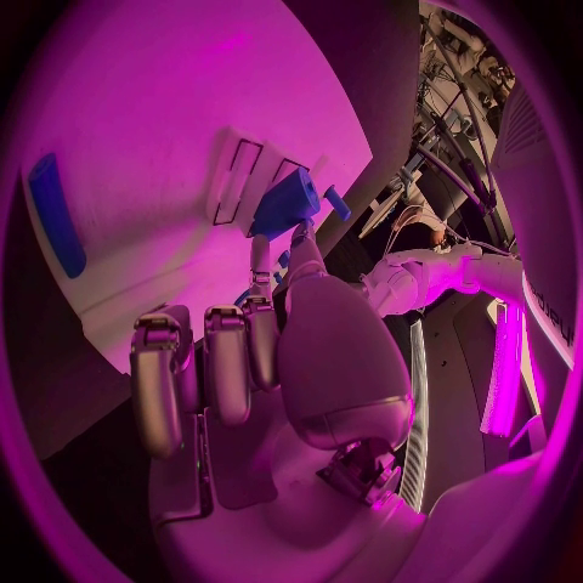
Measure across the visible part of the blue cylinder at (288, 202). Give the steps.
True span ≈ 5.8 cm
Edges: (252, 227), (313, 186)
Span in the image = √((313 − 252)² + (227 − 186)²) = 73 px
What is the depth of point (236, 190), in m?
0.104
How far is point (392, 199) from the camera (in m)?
1.217
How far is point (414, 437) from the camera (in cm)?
117.7
